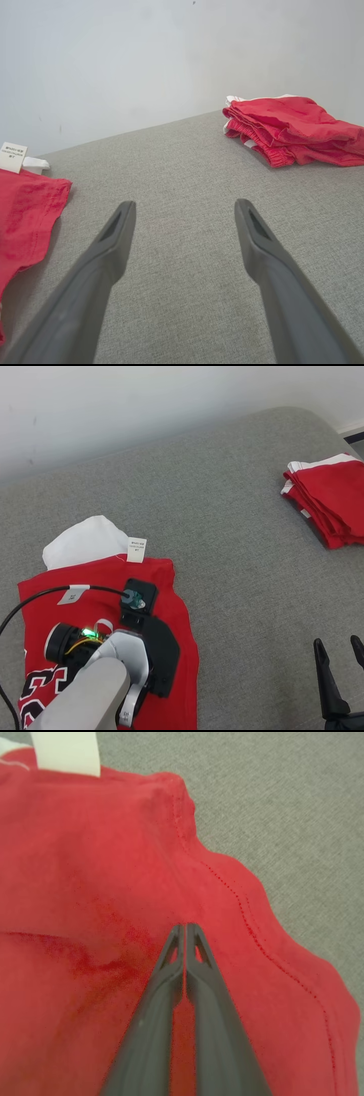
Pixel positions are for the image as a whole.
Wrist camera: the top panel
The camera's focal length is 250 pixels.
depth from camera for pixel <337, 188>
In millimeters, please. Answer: Roughly 253 mm.
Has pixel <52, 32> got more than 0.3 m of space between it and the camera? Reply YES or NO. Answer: YES.
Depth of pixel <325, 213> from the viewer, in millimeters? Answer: Roughly 229 mm.
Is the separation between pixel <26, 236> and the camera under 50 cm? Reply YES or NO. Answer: YES.
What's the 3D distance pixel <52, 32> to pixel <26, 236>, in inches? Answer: Roughly 19.6 in.
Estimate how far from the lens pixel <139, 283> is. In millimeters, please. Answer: Roughly 198 mm.
